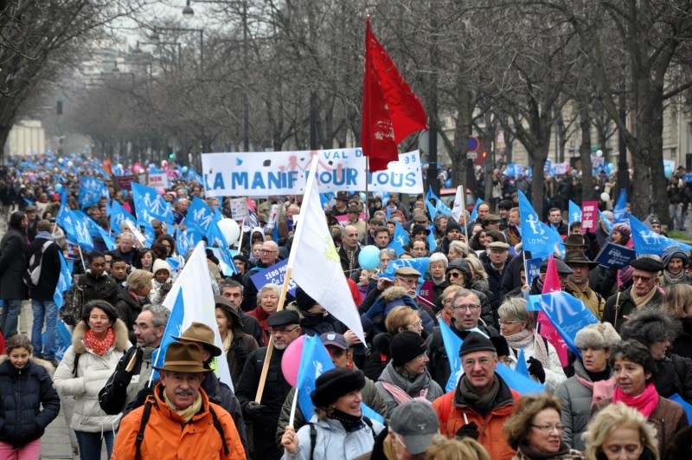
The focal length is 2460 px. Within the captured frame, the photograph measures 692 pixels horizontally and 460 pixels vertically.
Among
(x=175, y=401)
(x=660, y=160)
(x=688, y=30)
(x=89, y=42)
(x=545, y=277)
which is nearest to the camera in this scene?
(x=175, y=401)

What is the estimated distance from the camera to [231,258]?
2590cm

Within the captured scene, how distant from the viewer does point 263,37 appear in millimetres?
69020

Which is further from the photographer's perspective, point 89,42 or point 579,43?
point 89,42

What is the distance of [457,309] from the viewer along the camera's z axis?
14779 millimetres

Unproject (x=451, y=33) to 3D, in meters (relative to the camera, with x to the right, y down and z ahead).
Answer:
(1.79, -3.35, 41.92)

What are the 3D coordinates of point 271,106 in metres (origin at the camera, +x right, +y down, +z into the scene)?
(-2.41, -3.98, 79.10)

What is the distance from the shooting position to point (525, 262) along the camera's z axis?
68.8 feet

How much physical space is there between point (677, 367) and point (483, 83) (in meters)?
37.6

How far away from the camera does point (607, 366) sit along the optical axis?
41.7 ft

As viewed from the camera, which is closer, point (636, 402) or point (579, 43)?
point (636, 402)

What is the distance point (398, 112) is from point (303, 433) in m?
19.6

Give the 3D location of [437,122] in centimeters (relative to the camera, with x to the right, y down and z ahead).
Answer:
(206, -243, 5555)

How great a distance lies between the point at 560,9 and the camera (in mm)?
40331

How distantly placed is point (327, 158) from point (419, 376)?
21292mm

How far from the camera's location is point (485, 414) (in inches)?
428

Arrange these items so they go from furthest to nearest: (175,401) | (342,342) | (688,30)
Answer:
(688,30)
(342,342)
(175,401)

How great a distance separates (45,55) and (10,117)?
21.7 meters

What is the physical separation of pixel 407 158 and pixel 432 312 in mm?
16535

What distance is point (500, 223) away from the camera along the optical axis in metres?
32.9

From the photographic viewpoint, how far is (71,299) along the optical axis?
2113cm

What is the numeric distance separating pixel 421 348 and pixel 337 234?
53.9 ft

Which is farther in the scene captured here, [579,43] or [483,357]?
[579,43]
